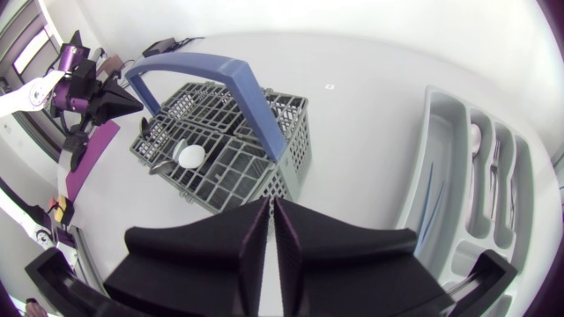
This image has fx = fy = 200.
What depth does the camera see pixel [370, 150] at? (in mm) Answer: about 288 mm
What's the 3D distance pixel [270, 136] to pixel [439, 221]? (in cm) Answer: about 25.5 cm
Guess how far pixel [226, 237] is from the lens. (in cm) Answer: about 4.8 cm
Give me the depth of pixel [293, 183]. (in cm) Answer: about 21.3 cm
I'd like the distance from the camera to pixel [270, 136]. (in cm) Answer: about 15.2 cm
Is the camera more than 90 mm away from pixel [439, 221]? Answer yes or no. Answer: yes
